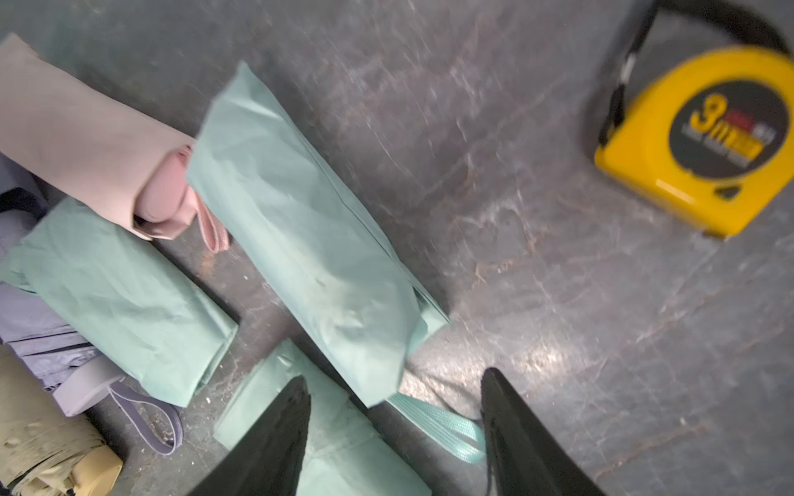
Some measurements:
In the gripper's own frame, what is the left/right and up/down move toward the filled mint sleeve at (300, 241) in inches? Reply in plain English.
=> Shift it 1.8 inches left and 1.0 inches up.
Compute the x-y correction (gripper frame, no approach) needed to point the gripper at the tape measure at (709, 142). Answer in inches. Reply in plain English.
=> It's 4.9 inches right and 2.8 inches up in the gripper's frame.
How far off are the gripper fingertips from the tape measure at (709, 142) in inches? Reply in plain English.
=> It measures 6.0 inches.
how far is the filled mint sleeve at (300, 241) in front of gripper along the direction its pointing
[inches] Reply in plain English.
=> About 2.3 inches.
